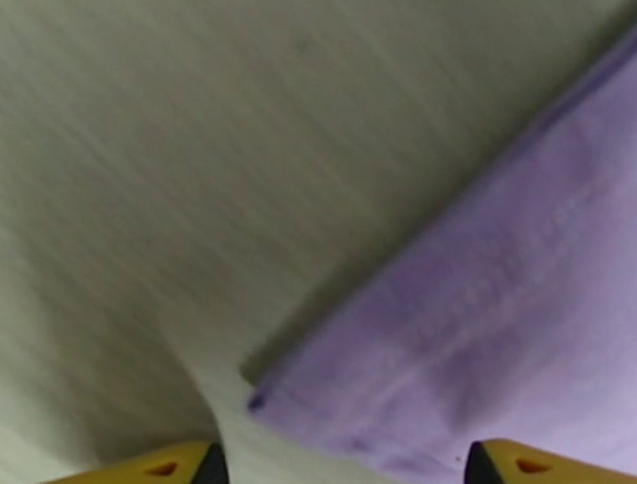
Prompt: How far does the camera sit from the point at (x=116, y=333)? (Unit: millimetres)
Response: 82

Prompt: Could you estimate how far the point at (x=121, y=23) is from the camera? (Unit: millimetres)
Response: 63

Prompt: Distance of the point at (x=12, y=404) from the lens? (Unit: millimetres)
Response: 85

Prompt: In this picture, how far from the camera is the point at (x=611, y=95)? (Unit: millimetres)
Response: 78

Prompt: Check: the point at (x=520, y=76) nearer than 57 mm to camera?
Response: no

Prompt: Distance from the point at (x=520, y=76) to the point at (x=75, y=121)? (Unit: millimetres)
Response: 64

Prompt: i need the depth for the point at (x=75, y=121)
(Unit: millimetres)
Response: 67

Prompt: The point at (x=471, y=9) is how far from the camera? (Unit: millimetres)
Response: 70

